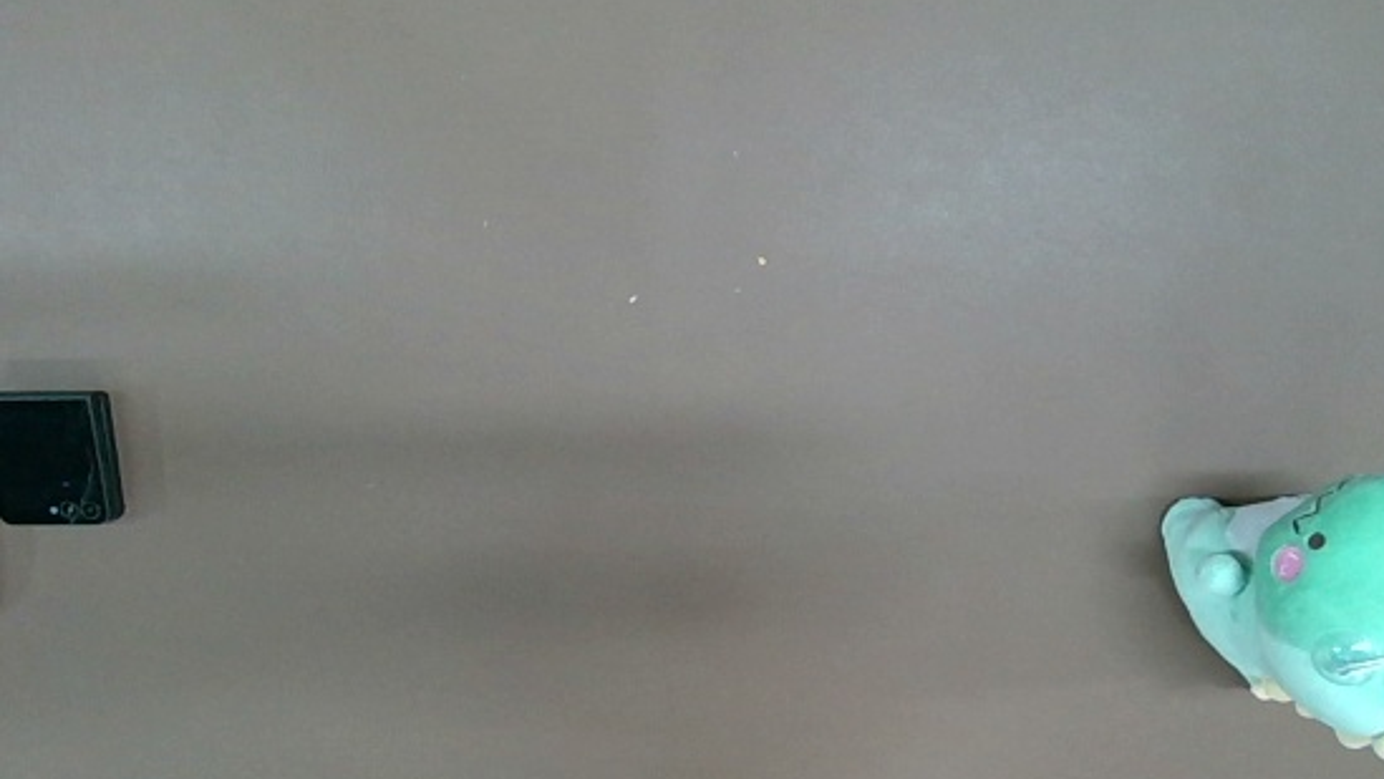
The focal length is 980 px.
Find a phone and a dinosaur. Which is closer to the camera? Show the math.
Phone: at (61, 455), depth ~ 60.0 cm
Dinosaur: at (1339, 608), depth ~ 44.1 cm
Depths: 44.1 < 60.0
Closer to the camera: dinosaur
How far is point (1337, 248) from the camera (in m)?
0.571
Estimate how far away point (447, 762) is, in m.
0.650
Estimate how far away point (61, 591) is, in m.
0.635
